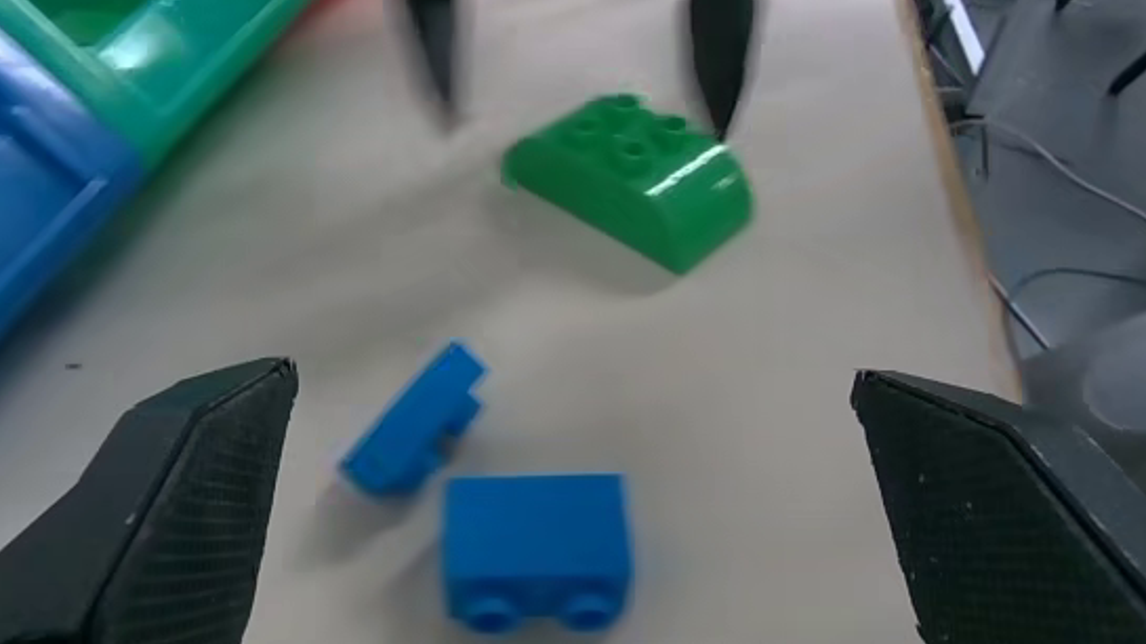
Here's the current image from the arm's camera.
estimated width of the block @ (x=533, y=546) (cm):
3.0
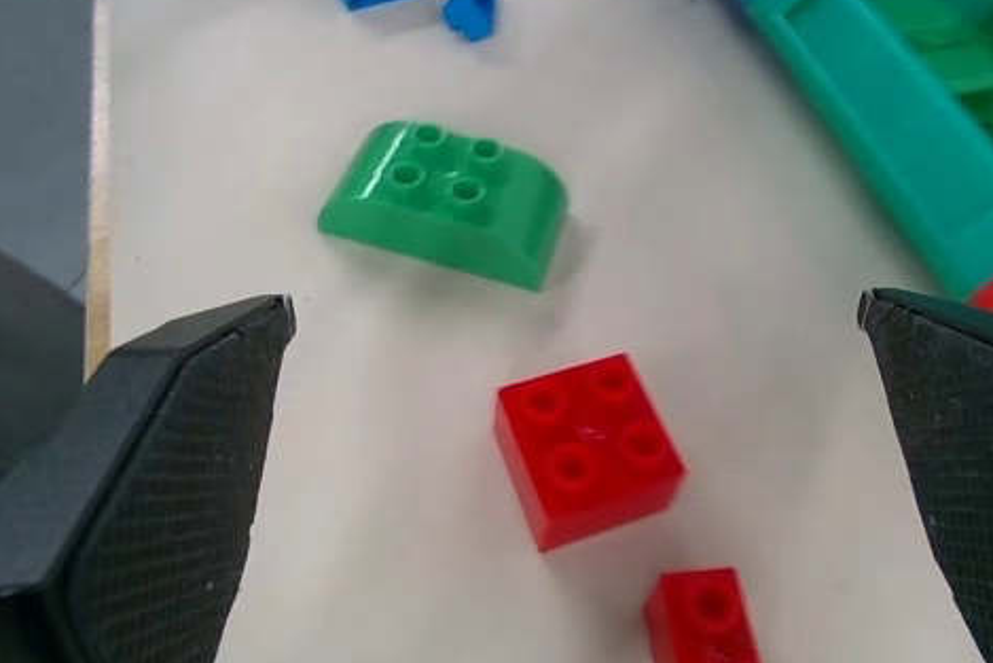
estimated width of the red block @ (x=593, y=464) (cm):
3.3
